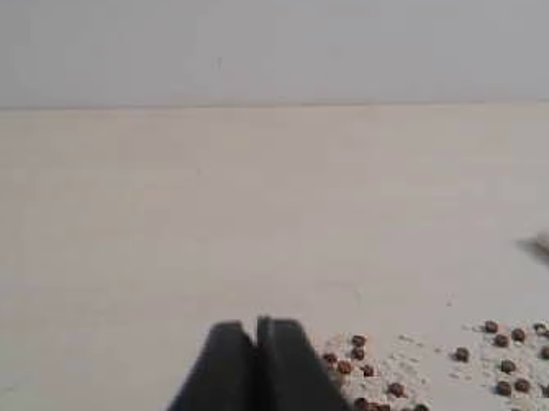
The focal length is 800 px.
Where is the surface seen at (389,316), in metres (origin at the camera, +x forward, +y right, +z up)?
(0.498, 0.070, -0.068)

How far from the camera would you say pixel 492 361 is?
47.3 cm

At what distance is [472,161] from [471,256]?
6.60 inches

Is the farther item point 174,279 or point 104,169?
point 104,169

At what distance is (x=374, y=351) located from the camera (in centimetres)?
46.6

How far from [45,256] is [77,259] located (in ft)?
0.07

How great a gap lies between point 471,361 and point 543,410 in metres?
0.05

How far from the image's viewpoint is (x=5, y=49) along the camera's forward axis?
66.4cm

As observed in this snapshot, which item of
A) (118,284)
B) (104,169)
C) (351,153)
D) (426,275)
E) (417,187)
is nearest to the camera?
(118,284)

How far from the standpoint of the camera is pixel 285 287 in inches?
20.07

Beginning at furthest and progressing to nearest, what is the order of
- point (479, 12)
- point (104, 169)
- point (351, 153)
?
point (479, 12) → point (351, 153) → point (104, 169)

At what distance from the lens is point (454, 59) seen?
2.702 ft

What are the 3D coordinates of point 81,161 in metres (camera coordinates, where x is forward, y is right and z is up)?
(0.622, -0.151, 0.034)

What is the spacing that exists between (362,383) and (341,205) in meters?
0.20

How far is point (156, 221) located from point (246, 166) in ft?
0.40

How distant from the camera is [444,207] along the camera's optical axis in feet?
2.09

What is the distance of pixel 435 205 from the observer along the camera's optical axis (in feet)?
2.09

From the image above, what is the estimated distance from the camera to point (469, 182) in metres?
0.68

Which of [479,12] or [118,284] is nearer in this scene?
[118,284]

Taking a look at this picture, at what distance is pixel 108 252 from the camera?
0.52m

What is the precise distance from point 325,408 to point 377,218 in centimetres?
51.7

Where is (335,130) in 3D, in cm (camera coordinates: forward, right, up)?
(74.2, 5.6, 7.0)

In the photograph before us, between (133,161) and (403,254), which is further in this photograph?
(133,161)
